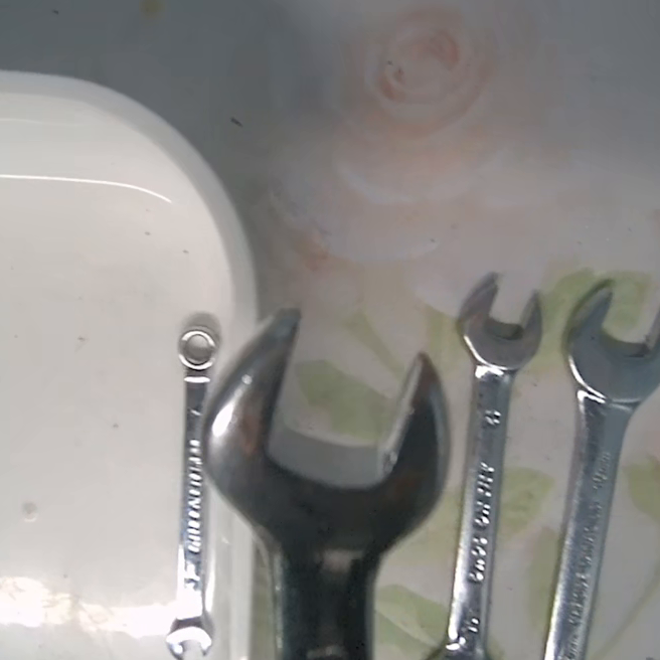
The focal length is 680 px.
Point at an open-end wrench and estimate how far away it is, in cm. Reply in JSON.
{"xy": [189, 630], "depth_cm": 24.5}
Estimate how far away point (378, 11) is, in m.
0.218
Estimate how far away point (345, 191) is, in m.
0.225
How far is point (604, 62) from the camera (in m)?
0.220
